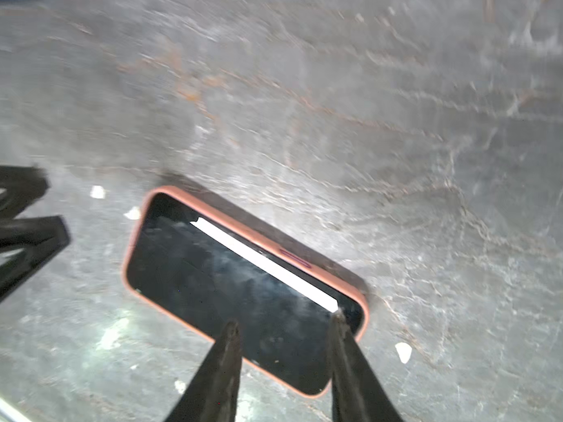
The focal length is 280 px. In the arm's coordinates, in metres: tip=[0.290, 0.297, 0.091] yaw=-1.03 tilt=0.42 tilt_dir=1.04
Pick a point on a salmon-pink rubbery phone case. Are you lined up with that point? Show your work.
Salmon-pink rubbery phone case: at (264, 244)
Where the gripper would land: (306, 252)
Gap right in the picture ~ -0.024 m
Gap up in the picture ~ 0.006 m
Picture right, in the arm's axes = (cos(yaw), sin(yaw)) = (cos(-1.03), sin(-1.03)) = (0.515, -0.857)
Picture up, in the arm's axes = (-sin(yaw), cos(yaw)) = (0.857, 0.515)
Move = gap right * picture right + gap up * picture up = -0.024 * (0.515, -0.857) + 0.006 * (0.857, 0.515) = (-0.007, 0.024) m
New position = tip + move = (0.290, 0.297) + (-0.007, 0.024) = (0.283, 0.321) m
Distance to move = sqrt((-0.007)**2 + 0.024**2) = 0.025 m
Lined up (within 0.02 m)? 0.025 >= 0.02, so no
